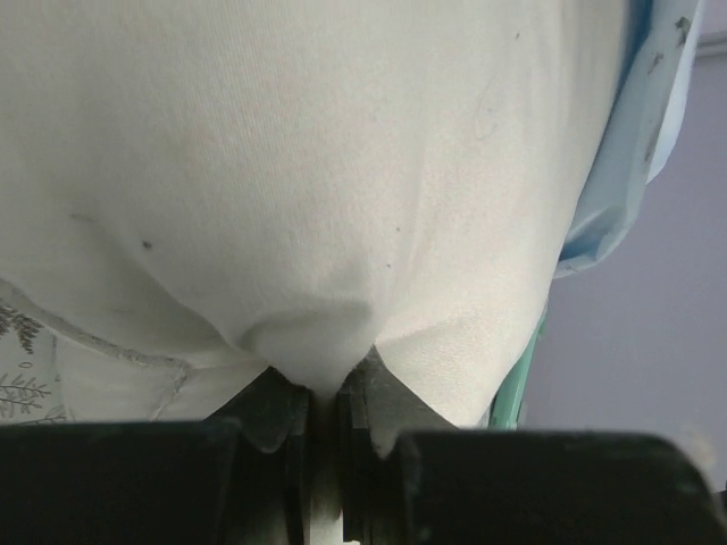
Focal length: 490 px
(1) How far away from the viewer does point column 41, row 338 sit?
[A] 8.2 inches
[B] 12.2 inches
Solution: [A]
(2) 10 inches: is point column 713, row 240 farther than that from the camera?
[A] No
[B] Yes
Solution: [B]
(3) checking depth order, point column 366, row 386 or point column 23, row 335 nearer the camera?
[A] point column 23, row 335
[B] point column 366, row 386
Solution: [B]
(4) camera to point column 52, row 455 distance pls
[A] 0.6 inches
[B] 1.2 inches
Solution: [B]
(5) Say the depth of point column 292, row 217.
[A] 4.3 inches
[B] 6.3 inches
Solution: [A]
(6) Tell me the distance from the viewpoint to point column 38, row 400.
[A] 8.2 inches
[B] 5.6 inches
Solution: [A]
